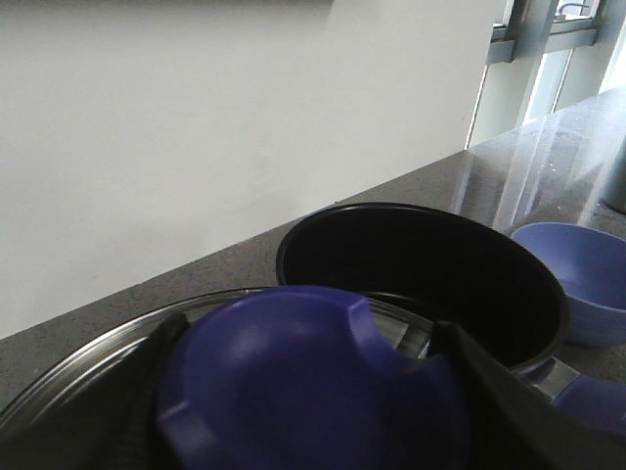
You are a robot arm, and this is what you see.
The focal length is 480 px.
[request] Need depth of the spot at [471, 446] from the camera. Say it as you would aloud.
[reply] eight centimetres
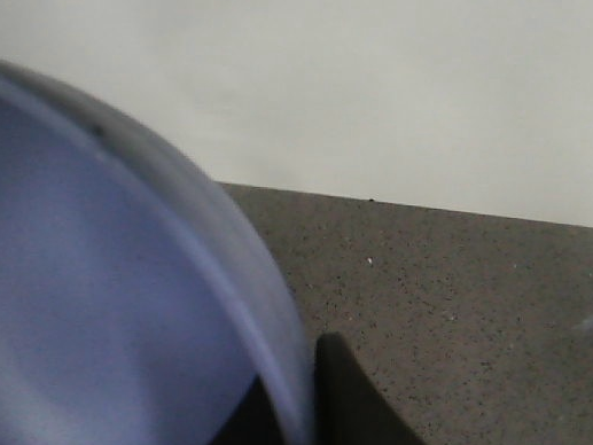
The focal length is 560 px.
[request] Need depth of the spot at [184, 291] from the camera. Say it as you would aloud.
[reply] fourteen centimetres
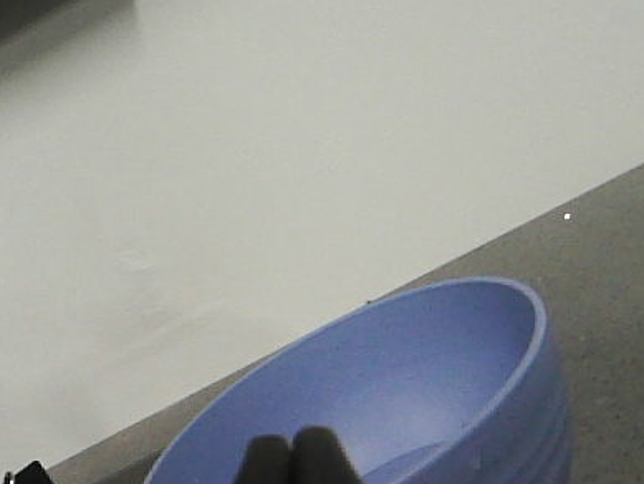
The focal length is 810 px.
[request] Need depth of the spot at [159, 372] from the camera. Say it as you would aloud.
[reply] sixty-one centimetres
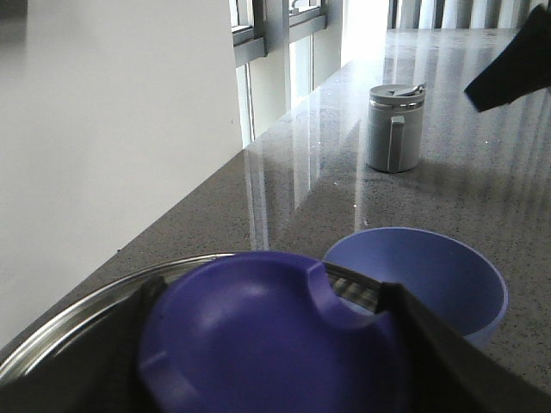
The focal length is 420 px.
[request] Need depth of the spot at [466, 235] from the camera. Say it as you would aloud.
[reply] fifty-two centimetres
